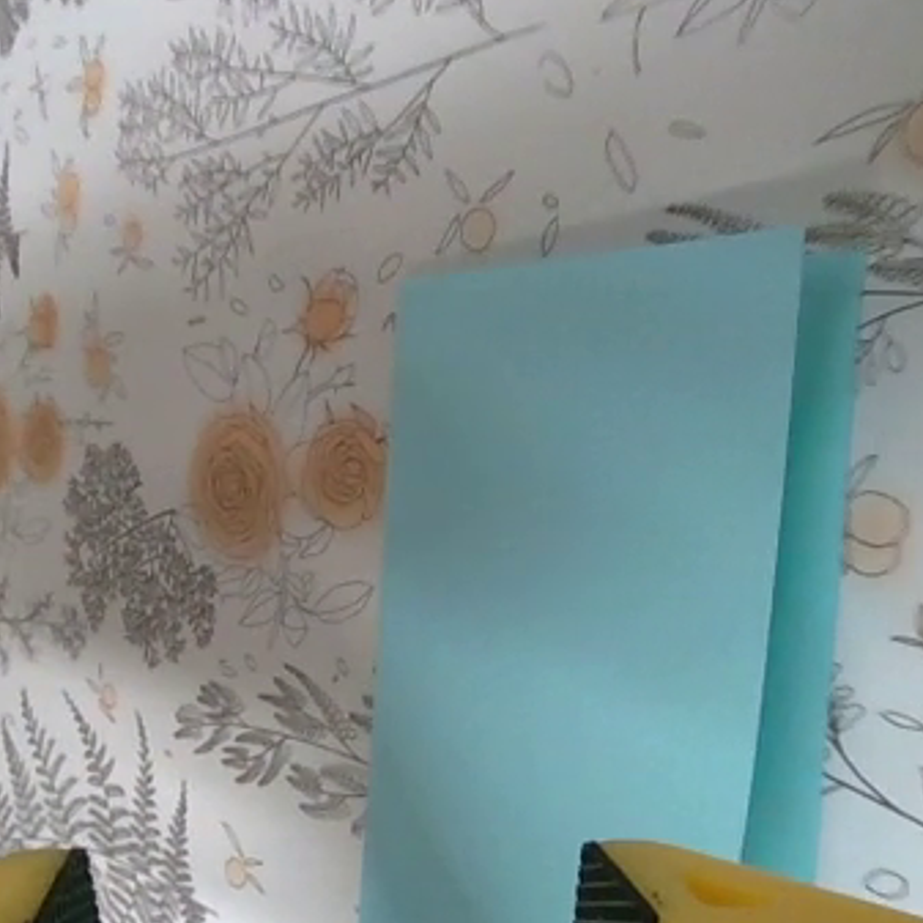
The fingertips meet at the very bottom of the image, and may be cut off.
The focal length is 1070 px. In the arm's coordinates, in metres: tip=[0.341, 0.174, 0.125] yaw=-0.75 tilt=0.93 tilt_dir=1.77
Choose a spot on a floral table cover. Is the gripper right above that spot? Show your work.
Floral table cover: at (108, 116)
Spot straight below the gripper: (855, 722)
Offset right in the picture ≈ -0.213 m
Offset up in the picture ≈ 0.164 m
Picture right, in the arm's axes = (cos(yaw), sin(yaw)) = (cos(-0.75), sin(-0.75)) = (0.732, -0.682)
Picture up, in the arm's axes = (-sin(yaw), cos(yaw)) = (0.682, 0.732)
Move = offset right × picture right + offset up × picture up = -0.213 × (0.732, -0.682) + 0.164 × (0.682, 0.732) = (-0.044, 0.265) m
New position = tip + move = (0.341, 0.174) + (-0.044, 0.265) = (0.297, 0.439) m
Distance to move = √((-0.044)² + 0.265²) = 0.269 m
Lined up (within 0.02 m)? 0.269 ≥ 0.02, so no
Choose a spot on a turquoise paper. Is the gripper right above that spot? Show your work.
Turquoise paper: at (587, 406)
Spot straight below the gripper: (855, 722)
Offset right in the picture ≈ -0.043 m
Offset up in the picture ≈ 0.055 m
Picture right, in the arm's axes = (cos(yaw), sin(yaw)) = (cos(-0.75), sin(-0.75)) = (0.732, -0.682)
Picture up, in the arm's axes = (-sin(yaw), cos(yaw)) = (0.682, 0.732)
Move = offset right × picture right + offset up × picture up = -0.043 × (0.732, -0.682) + 0.055 × (0.682, 0.732) = (0.006, 0.070) m
New position = tip + move = (0.341, 0.174) + (0.006, 0.070) = (0.347, 0.244) m
Distance to move = √(0.006² + 0.070²) = 0.070 m
Lined up (within 0.02 m)? 0.070 ≥ 0.02, so no
